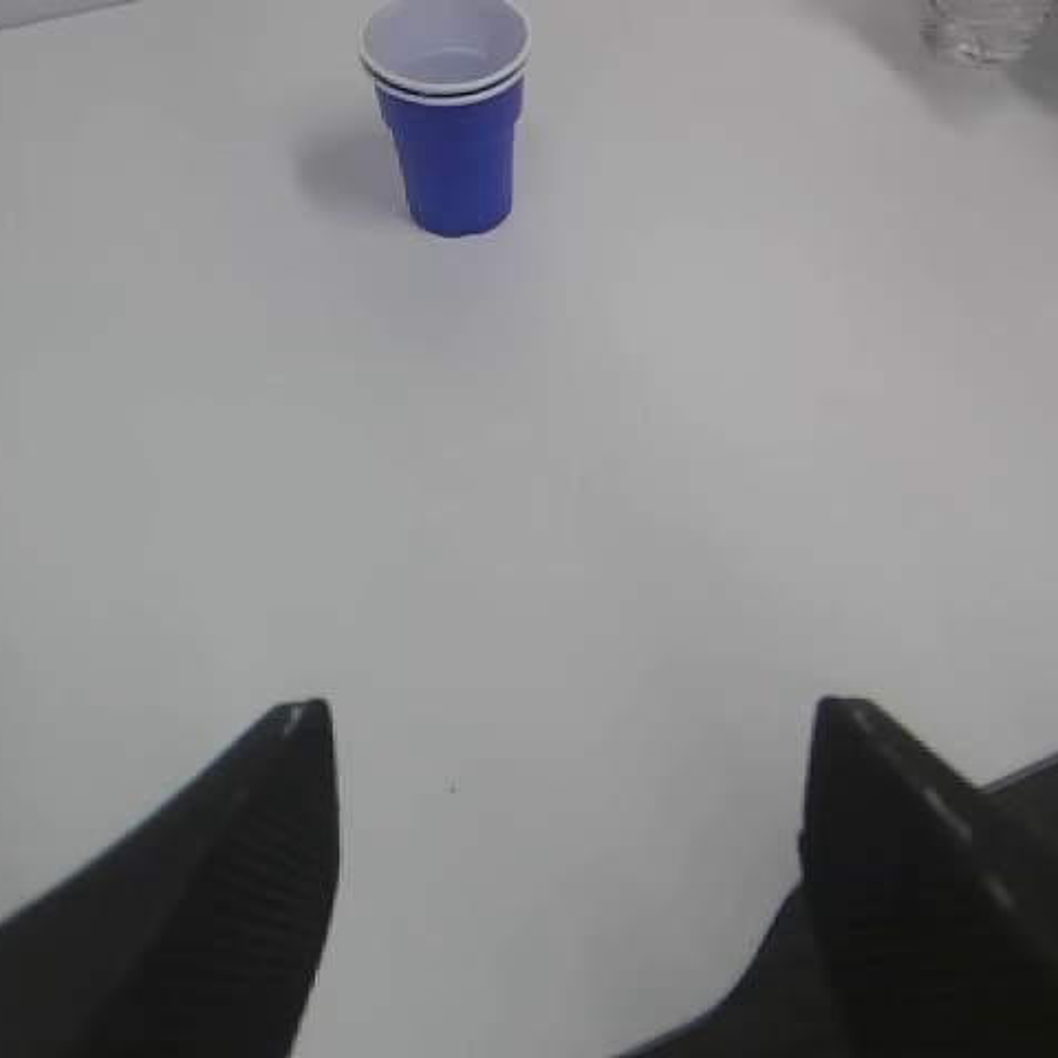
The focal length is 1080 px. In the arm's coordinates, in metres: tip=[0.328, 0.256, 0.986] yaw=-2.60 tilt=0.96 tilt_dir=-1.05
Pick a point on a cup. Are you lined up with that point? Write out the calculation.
Cup: pixel (450, 133)
Spot straight below the gripper: (540, 1057)
Gap right in the picture ≈ -0.041 m
Gap up in the picture ≈ 0.335 m
Picture right, in the arm's axes = (cos(yaw), sin(yaw)) = (cos(-2.60), sin(-2.60)) = (-0.857, -0.516)
Picture up, in the arm's axes = (-sin(yaw), cos(yaw)) = (0.516, -0.857)
Move = gap right × picture right + gap up × picture up = -0.041 × (-0.857, -0.516) + 0.335 × (0.516, -0.857) = (0.208, -0.266) m
New position = tip + move = (0.328, 0.256) + (0.208, -0.266) = (0.536, -0.010) m
Distance to move = √(0.208² + (-0.266)²) = 0.338 m
Lined up (within 0.02 m)? 0.338 ≥ 0.02, so no
